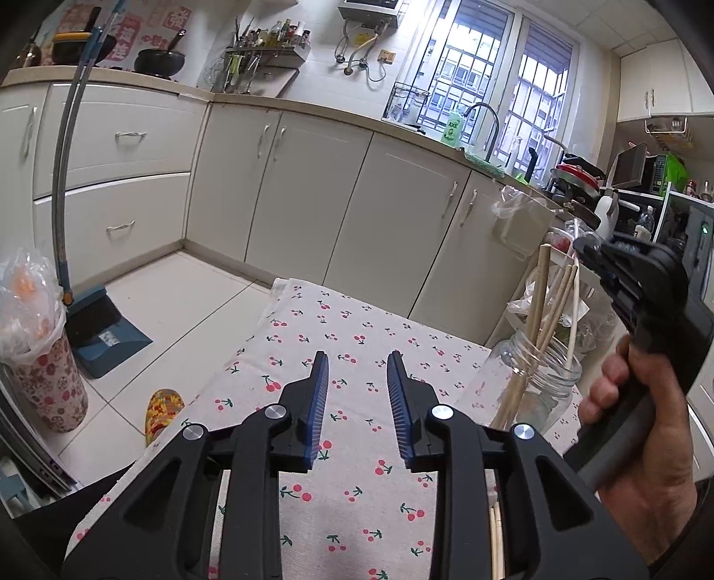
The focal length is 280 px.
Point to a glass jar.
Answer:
(533, 379)

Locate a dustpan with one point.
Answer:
(103, 330)

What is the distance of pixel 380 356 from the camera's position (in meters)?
0.285

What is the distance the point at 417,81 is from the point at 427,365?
1.549 metres

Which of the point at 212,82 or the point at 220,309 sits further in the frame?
the point at 212,82

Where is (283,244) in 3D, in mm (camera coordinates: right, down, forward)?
(-277, -177, 1049)

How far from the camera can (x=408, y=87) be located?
1.186 m

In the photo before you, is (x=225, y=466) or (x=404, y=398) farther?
(x=404, y=398)

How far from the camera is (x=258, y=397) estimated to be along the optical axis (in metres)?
0.183

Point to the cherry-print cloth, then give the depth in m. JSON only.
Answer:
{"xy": [348, 330], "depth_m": 0.307}

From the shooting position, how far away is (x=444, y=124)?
126.6 centimetres

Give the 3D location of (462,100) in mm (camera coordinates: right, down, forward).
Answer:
(615, -1070, 1196)

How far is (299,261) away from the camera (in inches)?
41.88

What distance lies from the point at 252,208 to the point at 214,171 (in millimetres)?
254

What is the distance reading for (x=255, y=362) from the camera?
0.212 metres

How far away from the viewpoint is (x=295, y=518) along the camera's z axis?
0.112 m

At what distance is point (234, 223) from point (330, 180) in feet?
1.473

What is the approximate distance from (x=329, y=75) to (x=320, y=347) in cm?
155.5

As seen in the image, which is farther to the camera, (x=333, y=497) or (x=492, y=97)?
(x=492, y=97)

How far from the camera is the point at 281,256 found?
3.517ft
